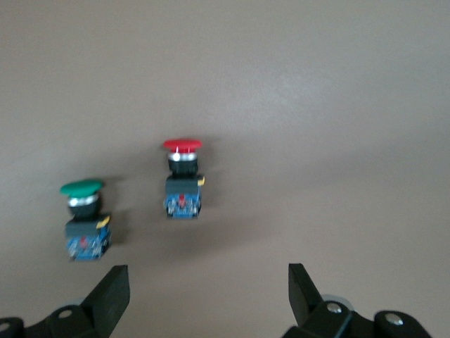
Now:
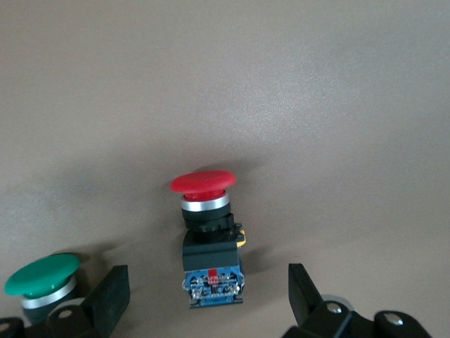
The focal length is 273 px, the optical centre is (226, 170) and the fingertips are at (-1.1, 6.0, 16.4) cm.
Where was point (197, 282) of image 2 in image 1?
[172, 202]
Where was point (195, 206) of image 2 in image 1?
[175, 157]
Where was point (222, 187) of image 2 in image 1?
[193, 148]
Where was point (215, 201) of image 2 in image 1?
[188, 156]
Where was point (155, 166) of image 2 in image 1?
[153, 131]
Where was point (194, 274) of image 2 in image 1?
[171, 197]
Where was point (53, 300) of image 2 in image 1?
[86, 203]
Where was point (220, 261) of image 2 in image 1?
[187, 191]
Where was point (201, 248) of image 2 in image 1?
[176, 182]
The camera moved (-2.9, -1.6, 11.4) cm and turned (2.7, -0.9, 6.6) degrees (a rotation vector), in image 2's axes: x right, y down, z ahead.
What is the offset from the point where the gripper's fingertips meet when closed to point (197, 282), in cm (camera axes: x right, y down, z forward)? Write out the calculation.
Same point in image 1: (172, 202)
Lens distortion: small
With the camera's turn undone = (172, 202) rotated by (-2.7, 0.9, -6.6) degrees = (181, 221)
Disparity in y = 221 - 282 = -61 px
Pixels from centre = 221 - 170 = 51 px
Depth = (focal length * move down - pixels from centre * move ahead) / disparity = (273 * (-1.6) - 51 * 11.4) / (-61) = (-436.8 - 581.4) / (-61) = -1018.2 / (-61) = 16.7 cm
Right of the camera = (x - centre x) * depth / focal length = (197 - 226) * 16.7 / 273 = -1.8 cm
Down from the camera = (y - centre y) * depth / focal length = (282 - 170) * 16.7 / 273 = 6.9 cm
From the fingertips = (right, down, depth) - fingertips = (-1.8, 6.9, 16.7) - (-1.1, 6.0, 16.4) = (-0.7, 0.9, 0.3) cm
Is that point where the fingertips would close? yes
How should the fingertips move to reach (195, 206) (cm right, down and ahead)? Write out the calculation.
Same point in image 1: (175, 157)
Lens distortion: small
With the camera's turn undone = (175, 157) rotated by (-2.7, 0.9, -6.6) degrees = (179, 176)
Disparity in y = 176 - 206 = -30 px
Pixels from centre = 176 - 170 = 6 px
Depth = (focal length * move down - pixels from centre * move ahead) / disparity = (273 * (-1.6) - 6 * 11.4) / (-30) = (-436.8 - 68.4) / (-30) = -505.2 / (-30) = 16.8 cm
Right of the camera = (x - centre x) * depth / focal length = (195 - 226) * 16.8 / 273 = -1.9 cm
Down from the camera = (y - centre y) * depth / focal length = (206 - 170) * 16.8 / 273 = 2.2 cm
From the fingertips = (right, down, depth) - fingertips = (-1.9, 2.2, 16.8) - (-1.1, 6.0, 16.4) = (-0.8, -3.8, 0.4) cm
Is that point where the fingertips would close? no
